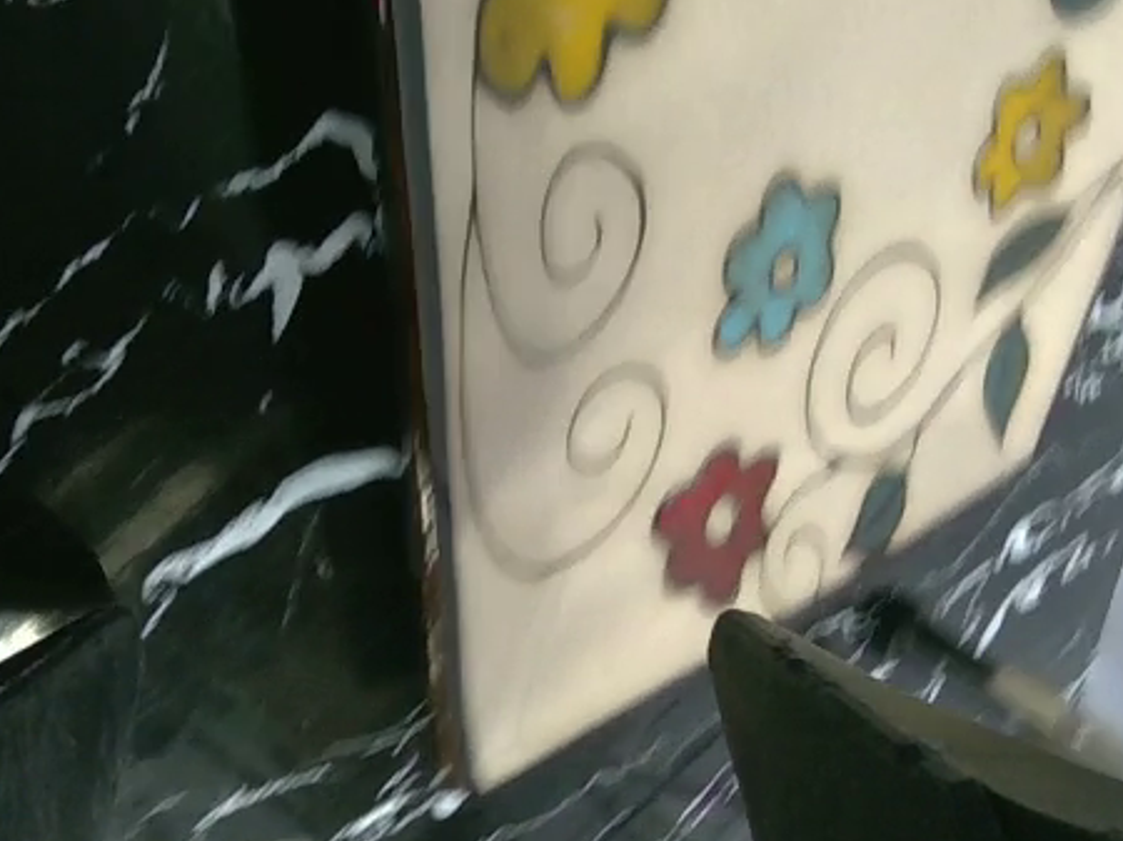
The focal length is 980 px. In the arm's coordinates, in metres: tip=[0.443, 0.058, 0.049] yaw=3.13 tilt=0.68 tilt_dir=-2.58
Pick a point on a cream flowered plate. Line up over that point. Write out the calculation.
Cream flowered plate: pixel (782, 175)
Going straight down, the gripper lands at: (323, 533)
Error right in the image ≈ 0.093 m
Error up in the image ≈ 0.056 m
Image right, in the arm's axes = (cos(yaw), sin(yaw)) = (cos(3.13), sin(3.13)) = (-1.000, 0.012)
Image up, in the arm's axes = (-sin(yaw), cos(yaw)) = (-0.012, -1.000)
Move = error right * image right + error up * image up = 0.093 * (-1.000, 0.012) + 0.056 * (-0.012, -1.000) = (-0.094, -0.055) m
Goal = tip + move = (0.443, 0.058) + (-0.094, -0.055) = (0.349, 0.003) m
Distance to move = sqrt((-0.094)^2 + (-0.055)^2) = 0.109 m
Lined up already (within 0.02 m)? 0.109 >= 0.02, so no
